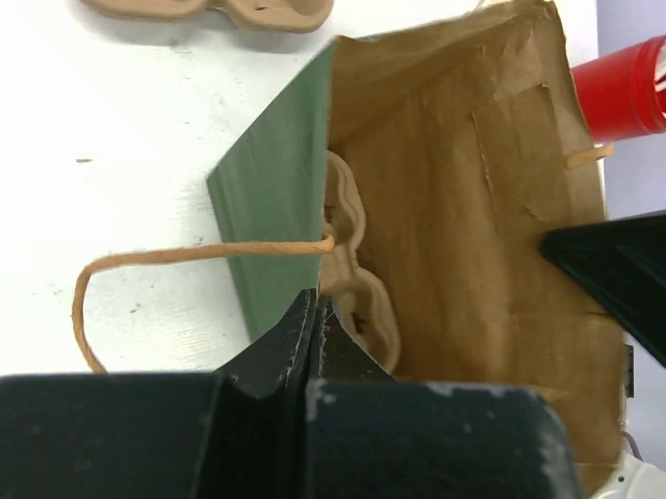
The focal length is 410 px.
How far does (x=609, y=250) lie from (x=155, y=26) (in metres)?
0.38

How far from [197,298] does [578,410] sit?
0.31 meters

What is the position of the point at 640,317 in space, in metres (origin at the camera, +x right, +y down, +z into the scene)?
(0.126, 0.026, 0.164)

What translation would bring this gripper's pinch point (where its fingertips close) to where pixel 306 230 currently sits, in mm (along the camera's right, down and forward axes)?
(-5, -27, 25)

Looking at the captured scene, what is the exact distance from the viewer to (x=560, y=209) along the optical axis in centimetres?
19.5

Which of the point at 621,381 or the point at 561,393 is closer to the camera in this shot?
the point at 621,381

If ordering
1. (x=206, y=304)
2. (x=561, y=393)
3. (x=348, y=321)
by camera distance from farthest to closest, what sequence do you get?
(x=206, y=304)
(x=348, y=321)
(x=561, y=393)

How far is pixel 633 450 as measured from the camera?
0.71 metres

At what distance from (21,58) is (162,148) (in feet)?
0.38

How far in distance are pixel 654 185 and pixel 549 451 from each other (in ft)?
2.55

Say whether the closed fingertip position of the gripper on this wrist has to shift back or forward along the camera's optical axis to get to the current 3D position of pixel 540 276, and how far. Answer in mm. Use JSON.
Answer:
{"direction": "forward", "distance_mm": 59}

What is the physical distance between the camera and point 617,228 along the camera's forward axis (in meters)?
0.17

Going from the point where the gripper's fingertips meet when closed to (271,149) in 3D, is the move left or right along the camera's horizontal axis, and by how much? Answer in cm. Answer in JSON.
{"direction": "left", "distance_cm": 2.5}

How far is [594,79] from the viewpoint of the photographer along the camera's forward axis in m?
0.48

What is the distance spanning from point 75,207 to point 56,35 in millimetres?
136

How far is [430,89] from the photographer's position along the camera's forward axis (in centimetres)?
24.1

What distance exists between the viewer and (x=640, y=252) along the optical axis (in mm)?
162

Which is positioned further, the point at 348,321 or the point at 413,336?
the point at 348,321

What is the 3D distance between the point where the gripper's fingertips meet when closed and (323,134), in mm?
68

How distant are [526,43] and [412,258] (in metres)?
0.14

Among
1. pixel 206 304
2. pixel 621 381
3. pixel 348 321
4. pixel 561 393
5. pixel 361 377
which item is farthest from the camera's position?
pixel 206 304

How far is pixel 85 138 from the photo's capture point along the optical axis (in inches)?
13.13

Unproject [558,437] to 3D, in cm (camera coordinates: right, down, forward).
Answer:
(1.7, 1.4, 3.1)

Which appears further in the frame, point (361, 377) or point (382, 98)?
point (382, 98)

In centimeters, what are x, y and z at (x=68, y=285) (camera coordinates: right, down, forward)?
(-21.6, 2.6, 33.4)

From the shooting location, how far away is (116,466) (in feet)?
0.10

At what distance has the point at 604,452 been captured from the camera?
18.4 cm
